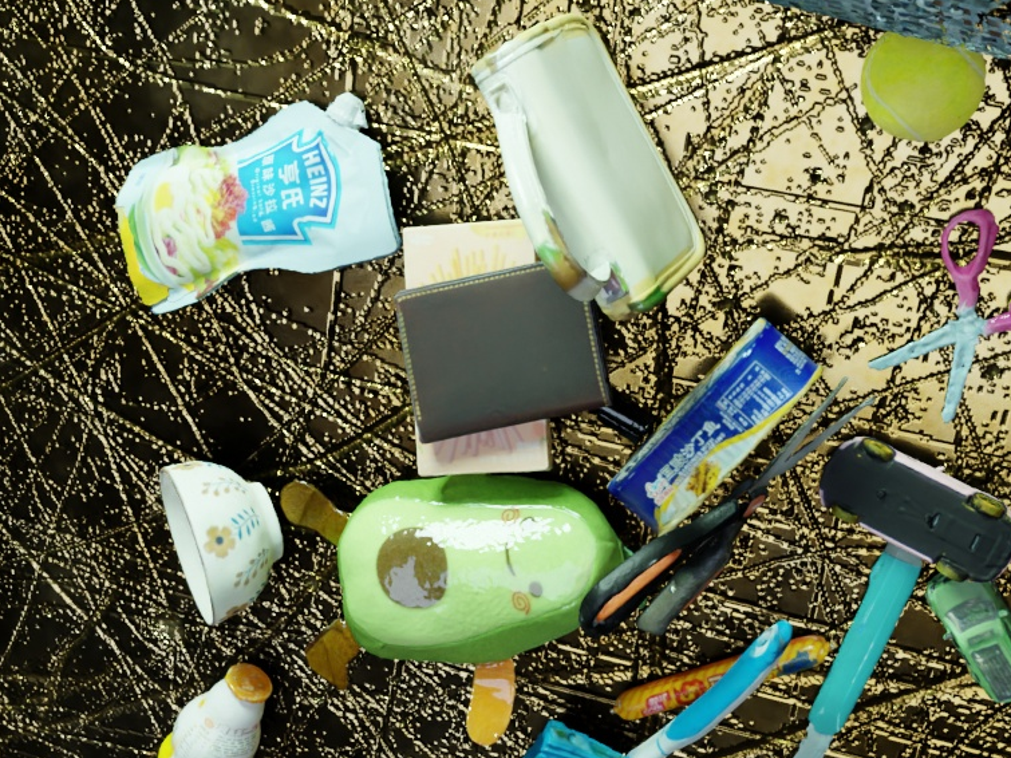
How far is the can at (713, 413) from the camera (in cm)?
74.8
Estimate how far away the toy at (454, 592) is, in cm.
80.8
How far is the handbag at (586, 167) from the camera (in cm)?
67.2
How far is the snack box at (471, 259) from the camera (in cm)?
77.0
